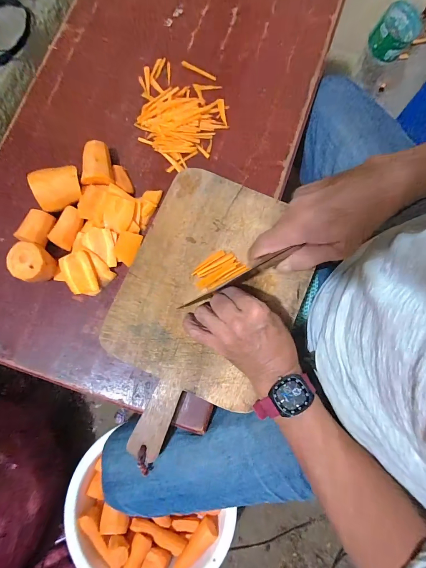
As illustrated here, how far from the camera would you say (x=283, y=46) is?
1.688 feet

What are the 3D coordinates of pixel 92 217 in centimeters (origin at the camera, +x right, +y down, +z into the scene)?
(-17.4, -9.3, 40.8)

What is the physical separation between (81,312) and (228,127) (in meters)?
0.373

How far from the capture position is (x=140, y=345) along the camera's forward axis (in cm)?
36.4

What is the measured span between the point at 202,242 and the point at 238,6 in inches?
17.60

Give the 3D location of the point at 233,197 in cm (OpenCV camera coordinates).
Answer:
(3.0, -12.3, 41.5)

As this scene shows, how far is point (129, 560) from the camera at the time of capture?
0.547 m

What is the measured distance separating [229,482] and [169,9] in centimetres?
75.1

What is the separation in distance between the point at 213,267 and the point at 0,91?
586mm

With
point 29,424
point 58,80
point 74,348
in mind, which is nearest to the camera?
point 74,348

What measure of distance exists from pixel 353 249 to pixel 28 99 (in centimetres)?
54.4

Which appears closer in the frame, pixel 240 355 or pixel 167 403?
pixel 240 355

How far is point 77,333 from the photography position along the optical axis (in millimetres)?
396

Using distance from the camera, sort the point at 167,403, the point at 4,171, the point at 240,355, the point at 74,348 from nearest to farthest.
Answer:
the point at 240,355
the point at 167,403
the point at 74,348
the point at 4,171

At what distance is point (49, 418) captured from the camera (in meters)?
0.648

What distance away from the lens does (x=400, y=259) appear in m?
0.249

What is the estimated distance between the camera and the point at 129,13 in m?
0.510

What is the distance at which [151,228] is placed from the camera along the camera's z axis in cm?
40.1

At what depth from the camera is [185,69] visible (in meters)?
0.499

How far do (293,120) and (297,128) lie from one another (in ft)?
0.052

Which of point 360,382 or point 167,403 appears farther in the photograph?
point 167,403

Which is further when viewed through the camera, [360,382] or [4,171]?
[4,171]

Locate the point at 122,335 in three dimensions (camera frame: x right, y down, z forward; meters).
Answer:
(-0.120, 0.070, 0.367)
